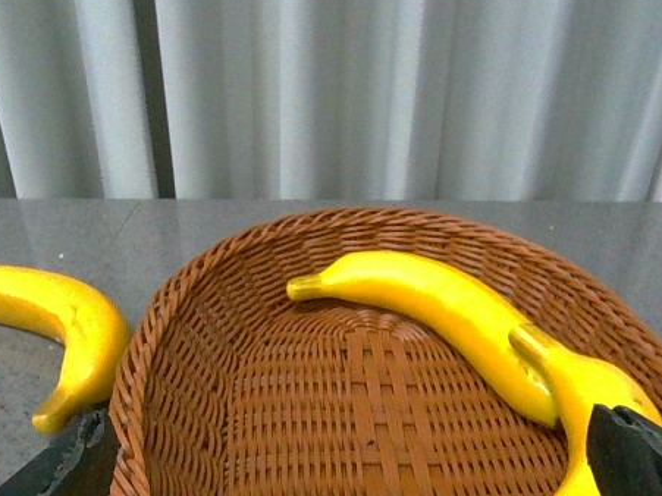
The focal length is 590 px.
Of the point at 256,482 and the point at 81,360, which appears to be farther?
the point at 81,360

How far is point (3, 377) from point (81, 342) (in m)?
0.070

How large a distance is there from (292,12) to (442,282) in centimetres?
32.0

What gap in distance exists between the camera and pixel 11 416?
314mm

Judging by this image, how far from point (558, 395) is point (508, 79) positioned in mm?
425

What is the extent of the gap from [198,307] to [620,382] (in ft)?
0.713

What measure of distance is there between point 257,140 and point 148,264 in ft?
0.701

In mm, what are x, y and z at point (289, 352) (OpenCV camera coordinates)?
(-26, 65, 357)

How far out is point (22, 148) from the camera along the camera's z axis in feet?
1.975

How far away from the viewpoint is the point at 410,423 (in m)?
0.309

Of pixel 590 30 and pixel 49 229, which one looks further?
pixel 590 30

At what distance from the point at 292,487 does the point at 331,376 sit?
3.41 inches

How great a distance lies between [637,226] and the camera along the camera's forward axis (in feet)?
1.981

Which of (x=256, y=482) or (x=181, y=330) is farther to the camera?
(x=181, y=330)

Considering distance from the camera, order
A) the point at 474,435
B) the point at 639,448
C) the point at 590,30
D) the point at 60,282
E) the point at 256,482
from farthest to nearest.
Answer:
the point at 590,30 > the point at 60,282 > the point at 474,435 > the point at 256,482 > the point at 639,448

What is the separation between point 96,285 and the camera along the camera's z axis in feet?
1.478

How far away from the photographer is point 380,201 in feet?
2.155

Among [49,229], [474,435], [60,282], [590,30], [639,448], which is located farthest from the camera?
[590,30]

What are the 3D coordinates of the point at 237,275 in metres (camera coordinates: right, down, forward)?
(-0.061, 0.018, 0.373)

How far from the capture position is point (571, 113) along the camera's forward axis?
0.651 meters

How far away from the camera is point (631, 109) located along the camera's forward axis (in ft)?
2.113

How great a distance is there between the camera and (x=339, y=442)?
0.293m

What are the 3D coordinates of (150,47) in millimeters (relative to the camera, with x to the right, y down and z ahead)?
(-179, -197, 579)
